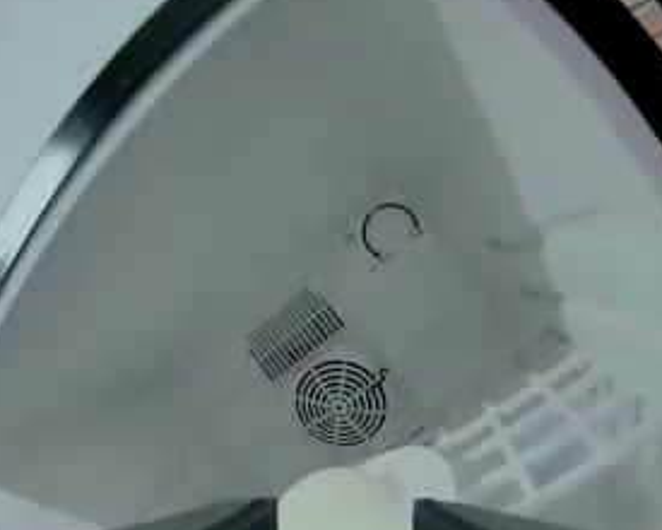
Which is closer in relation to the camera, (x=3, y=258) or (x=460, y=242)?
(x=3, y=258)

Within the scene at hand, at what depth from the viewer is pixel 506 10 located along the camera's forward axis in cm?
8.5

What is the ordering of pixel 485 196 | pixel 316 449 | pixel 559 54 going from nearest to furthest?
pixel 559 54, pixel 485 196, pixel 316 449

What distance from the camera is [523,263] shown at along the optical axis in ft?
0.672

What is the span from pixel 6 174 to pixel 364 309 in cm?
61.0

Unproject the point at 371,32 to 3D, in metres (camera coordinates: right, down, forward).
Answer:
(0.014, -0.081, 0.120)

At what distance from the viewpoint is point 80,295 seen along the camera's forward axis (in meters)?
0.148

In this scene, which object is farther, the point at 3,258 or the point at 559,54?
the point at 3,258

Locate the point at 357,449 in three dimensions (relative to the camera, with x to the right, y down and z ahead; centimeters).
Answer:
(2.4, 16.1, 29.3)

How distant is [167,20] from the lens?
0.320 feet

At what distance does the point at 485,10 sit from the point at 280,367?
28.7cm

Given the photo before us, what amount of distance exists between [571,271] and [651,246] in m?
0.064

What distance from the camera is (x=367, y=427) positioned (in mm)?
291

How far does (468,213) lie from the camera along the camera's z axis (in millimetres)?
239

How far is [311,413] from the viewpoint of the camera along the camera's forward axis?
302 millimetres

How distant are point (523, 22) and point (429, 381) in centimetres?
25.8

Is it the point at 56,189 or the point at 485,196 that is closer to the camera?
the point at 56,189

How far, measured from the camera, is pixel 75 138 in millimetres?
104

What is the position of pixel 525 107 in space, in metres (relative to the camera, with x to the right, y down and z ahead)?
(0.060, -0.051, 0.104)

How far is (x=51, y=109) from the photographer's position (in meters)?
0.456

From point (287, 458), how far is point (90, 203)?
0.947 feet

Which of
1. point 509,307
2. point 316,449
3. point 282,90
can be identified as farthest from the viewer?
point 316,449

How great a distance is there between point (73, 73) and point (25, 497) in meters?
0.538
